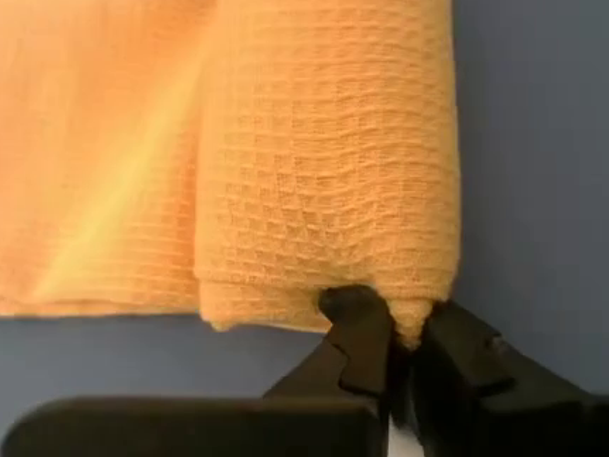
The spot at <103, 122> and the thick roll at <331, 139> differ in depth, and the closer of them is the thick roll at <331, 139>.
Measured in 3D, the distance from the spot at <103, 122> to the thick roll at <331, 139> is 3.9 inches.
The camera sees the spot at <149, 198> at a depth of 5.9 inches.
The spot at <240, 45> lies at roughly 4.6 inches from the camera.
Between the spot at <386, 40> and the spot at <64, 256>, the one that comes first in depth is the spot at <386, 40>.
